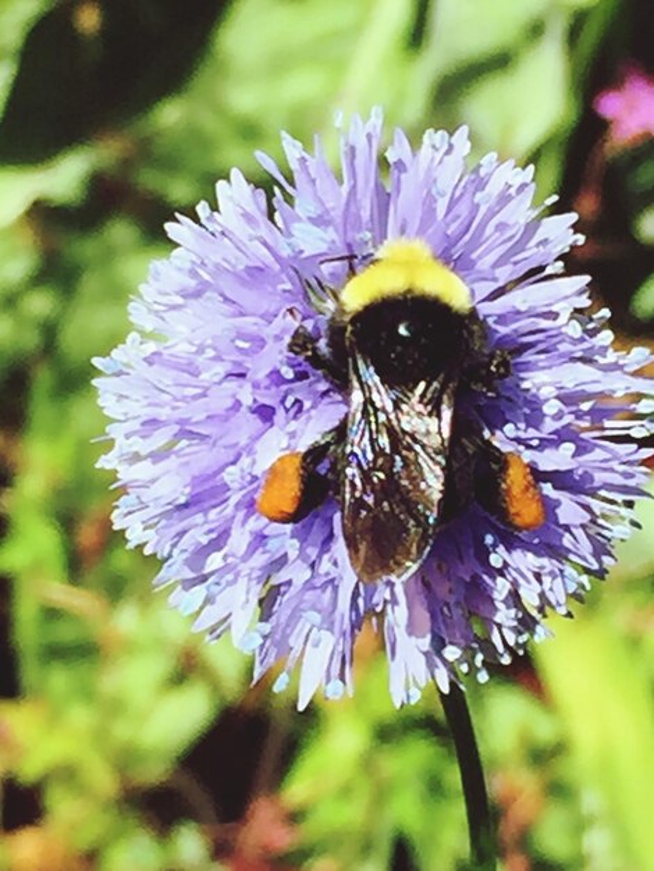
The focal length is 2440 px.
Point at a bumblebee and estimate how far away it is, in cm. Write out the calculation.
Position in the image: (402, 418)
Edge pixels: (397, 579), (411, 240)
Apparent span = √((411 - 397)² + (579 - 240)²) = 339 px
Physical span ≈ 1.6 cm
Distance = focal length · physical span / apparent span = 2440 · 1.6 / 339 = 11.5 cm
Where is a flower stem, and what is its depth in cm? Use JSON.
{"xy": [471, 781], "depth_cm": 11.8}
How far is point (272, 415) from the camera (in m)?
0.119
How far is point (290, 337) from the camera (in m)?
0.118
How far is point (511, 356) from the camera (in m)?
0.118
